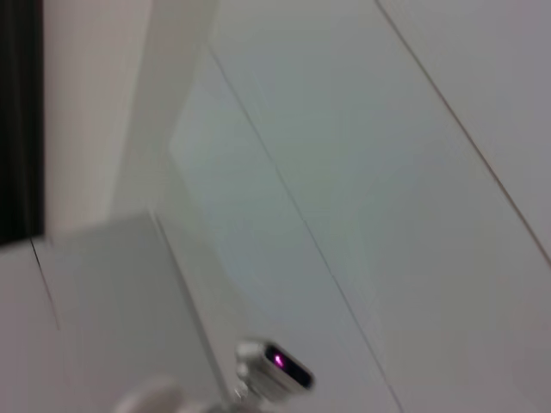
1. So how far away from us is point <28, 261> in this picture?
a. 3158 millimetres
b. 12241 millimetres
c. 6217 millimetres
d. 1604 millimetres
d
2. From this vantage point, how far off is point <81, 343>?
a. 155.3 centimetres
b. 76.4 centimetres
a
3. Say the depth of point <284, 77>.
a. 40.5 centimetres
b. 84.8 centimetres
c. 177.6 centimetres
b
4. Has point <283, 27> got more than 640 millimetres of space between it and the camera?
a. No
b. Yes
b
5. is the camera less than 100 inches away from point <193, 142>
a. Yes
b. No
a
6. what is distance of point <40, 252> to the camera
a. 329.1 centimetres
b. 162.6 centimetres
b
